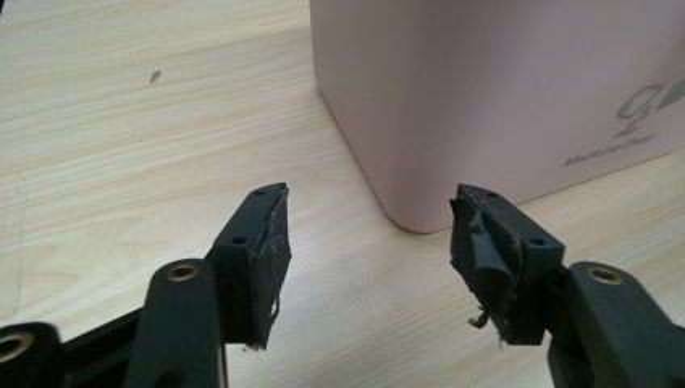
Estimate the camera's range to the box @ (500,89). Report lengths in millimeters. -> 120 millimeters
What's the depth to the surface at (580,230) (millimeters)? -> 177 millimeters
Camera-to-surface at (533,288) range (millimeters)? -> 76 millimeters
What's the range from the camera to the surface at (467,199) (millimeters)? -> 101 millimeters
Estimate the camera's range to the surface at (590,168). Report lengths in millimeters. -> 190 millimeters
